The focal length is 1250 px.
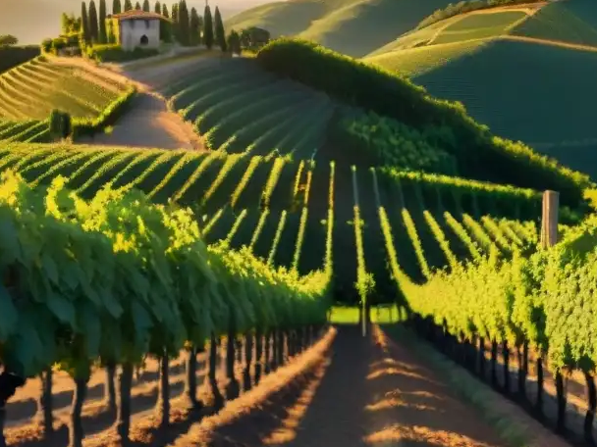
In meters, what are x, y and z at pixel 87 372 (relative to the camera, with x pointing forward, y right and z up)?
(13.74, -2.30, -1.63)

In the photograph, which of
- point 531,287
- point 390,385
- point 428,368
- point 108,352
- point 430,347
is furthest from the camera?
point 430,347

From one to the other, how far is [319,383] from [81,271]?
967 inches

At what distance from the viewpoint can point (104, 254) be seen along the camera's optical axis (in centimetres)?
1450

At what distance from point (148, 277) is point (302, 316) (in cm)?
3058

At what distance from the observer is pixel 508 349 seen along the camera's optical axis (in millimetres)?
32710

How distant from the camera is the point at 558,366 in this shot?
2211cm

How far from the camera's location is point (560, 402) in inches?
934

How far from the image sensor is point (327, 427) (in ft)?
76.2

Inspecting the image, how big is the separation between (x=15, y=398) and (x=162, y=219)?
541 inches

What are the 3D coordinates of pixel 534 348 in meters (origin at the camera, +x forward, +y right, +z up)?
(28.27, 5.37, -2.85)

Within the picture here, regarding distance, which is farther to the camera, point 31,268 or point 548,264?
point 548,264

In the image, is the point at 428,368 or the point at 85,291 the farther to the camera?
the point at 428,368

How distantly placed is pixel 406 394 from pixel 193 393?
17.7 feet

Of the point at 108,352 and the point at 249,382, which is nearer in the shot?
the point at 108,352

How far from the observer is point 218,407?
25571 mm

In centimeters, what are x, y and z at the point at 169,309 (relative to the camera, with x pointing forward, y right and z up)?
(1723, -177, -118)

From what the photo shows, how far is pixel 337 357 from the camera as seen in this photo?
5333cm

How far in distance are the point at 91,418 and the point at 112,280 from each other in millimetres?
11321

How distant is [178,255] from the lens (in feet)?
65.7

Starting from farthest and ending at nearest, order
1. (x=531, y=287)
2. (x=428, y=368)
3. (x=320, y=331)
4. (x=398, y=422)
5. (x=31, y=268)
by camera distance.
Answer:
(x=320, y=331) → (x=428, y=368) → (x=531, y=287) → (x=398, y=422) → (x=31, y=268)

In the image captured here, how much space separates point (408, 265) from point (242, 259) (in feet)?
151

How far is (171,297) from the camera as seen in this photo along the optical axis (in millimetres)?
17407
